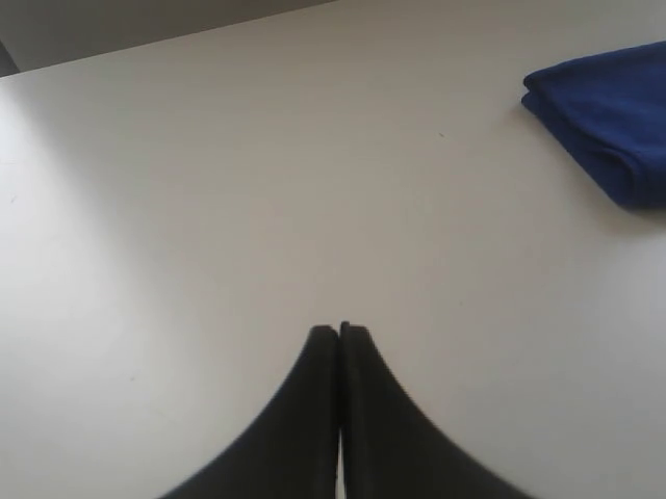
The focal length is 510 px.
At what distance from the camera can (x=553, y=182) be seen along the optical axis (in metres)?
0.35

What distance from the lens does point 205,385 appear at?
0.884ft

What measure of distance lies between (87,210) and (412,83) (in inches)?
12.10

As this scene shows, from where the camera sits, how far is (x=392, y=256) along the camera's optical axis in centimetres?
31.9

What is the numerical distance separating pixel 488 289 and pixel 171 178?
274mm

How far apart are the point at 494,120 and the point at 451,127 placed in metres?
0.04

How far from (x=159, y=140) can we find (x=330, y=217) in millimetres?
217

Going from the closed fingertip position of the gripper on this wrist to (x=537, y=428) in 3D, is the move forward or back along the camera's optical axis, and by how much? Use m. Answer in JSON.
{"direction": "forward", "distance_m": 0.105}

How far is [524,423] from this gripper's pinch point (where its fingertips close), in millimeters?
147

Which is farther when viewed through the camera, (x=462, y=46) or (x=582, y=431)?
(x=462, y=46)

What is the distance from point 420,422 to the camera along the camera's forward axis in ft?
0.25

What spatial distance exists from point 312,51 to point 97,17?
0.31 meters

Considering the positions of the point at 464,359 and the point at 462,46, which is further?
the point at 462,46

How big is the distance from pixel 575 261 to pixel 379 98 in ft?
0.82

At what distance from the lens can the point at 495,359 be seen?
254 millimetres

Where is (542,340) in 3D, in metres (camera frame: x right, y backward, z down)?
(0.106, -0.258, 0.057)

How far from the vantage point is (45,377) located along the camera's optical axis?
0.29 metres

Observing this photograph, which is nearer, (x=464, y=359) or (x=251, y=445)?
(x=251, y=445)

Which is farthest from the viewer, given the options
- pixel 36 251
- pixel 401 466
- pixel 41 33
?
pixel 41 33

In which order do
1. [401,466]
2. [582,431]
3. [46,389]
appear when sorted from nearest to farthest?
[401,466], [582,431], [46,389]

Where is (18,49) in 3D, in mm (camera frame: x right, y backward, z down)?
(-411, -679, -233)

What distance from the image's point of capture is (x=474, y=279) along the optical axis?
0.29 meters

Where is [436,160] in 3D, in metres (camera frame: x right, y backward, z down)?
(0.080, -0.388, -0.050)

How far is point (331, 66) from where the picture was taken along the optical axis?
1.801 feet

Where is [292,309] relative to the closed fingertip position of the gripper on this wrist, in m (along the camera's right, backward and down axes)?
(-0.024, -0.180, 0.017)

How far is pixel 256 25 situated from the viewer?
0.69 m

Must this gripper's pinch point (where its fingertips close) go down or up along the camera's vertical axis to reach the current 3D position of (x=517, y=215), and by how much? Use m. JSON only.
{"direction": "up", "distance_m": 0.039}
